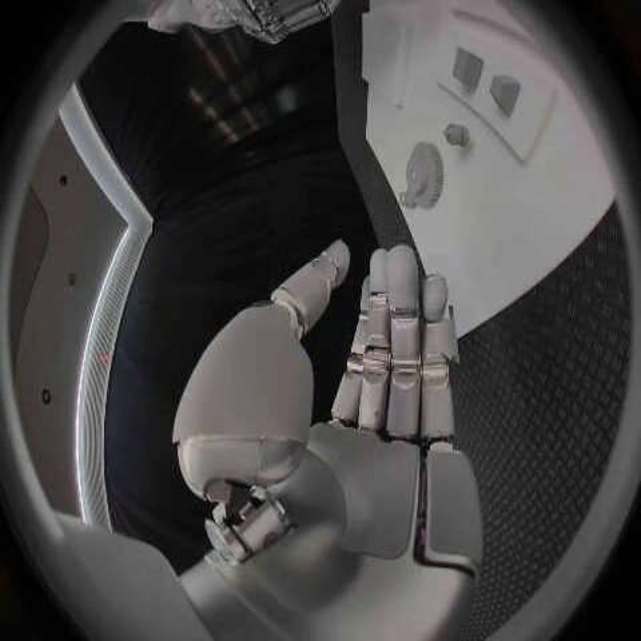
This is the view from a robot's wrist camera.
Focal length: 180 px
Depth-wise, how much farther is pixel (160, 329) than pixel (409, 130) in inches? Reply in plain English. by 30.2 inches
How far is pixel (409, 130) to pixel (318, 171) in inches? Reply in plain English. Close to 40.3 inches.
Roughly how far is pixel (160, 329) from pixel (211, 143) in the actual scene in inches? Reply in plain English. About 44.2 inches, straight-line.
